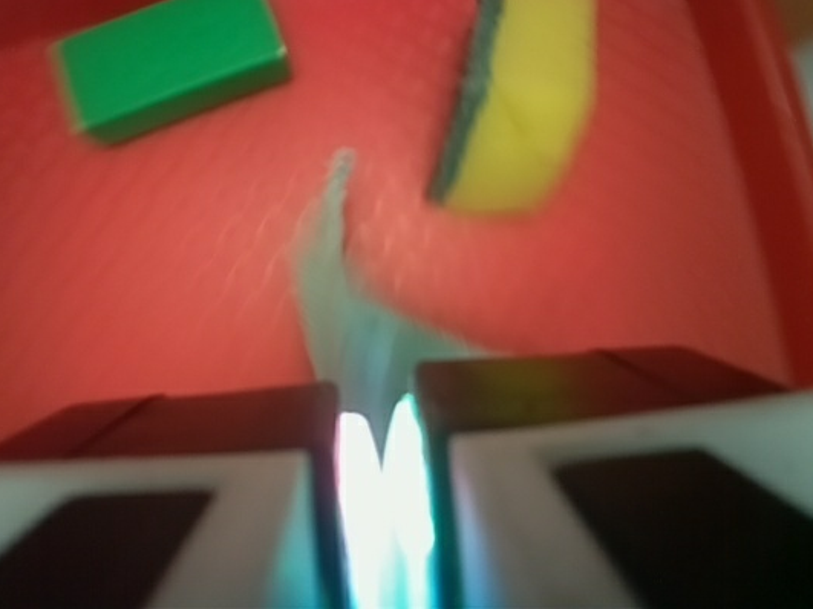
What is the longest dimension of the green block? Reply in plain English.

Around 2.3 inches, longest side.

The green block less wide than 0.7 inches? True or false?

false

